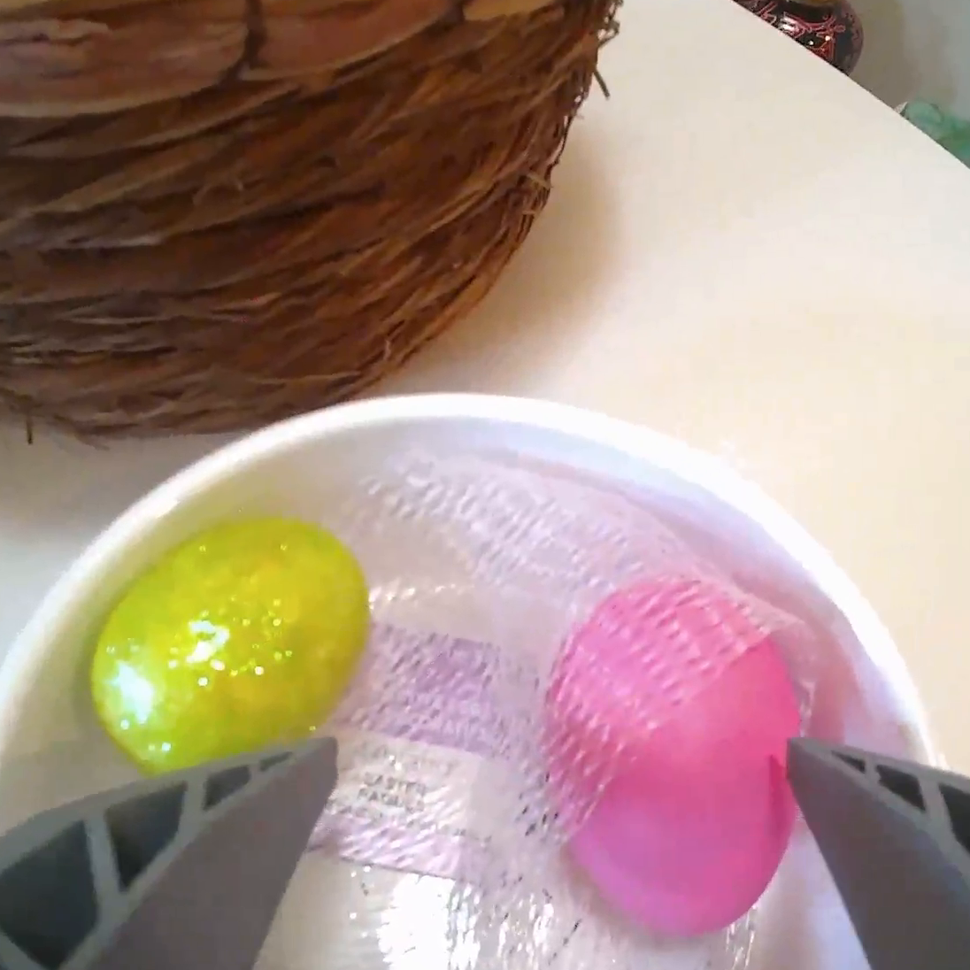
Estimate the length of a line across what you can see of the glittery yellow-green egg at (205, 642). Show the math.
Physical span ≈ 4.1 cm
Edge pixels: (89, 670), (369, 603)
Span in pixels = √((369 - 89)² + (670 - 603)²) = 288 px
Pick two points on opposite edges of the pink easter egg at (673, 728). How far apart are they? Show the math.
Physical span ≈ 5.6 cm
Edge pixels: (673, 574), (673, 937)
Span in pixels = 937 - 574 = 363 px
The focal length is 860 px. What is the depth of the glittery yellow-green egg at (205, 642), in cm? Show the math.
Depth = focal length · physical span / span in pixels = 860 · 4.1 / 288 = 12.2 cm
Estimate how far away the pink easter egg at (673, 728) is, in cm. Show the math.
Depth = focal length · physical span / span in pixels = 860 · 5.6 / 363 = 13.3 cm
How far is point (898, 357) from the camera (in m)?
0.249
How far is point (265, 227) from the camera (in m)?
0.147
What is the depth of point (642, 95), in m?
0.302
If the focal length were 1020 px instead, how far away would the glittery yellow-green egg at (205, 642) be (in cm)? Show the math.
Depth = focal length · physical span / span in pixels = 1020 · 4.1 / 288 = 14.5 cm
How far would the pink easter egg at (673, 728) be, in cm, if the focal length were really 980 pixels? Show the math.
Depth = focal length · physical span / span in pixels = 980 · 5.6 / 363 = 15.1 cm
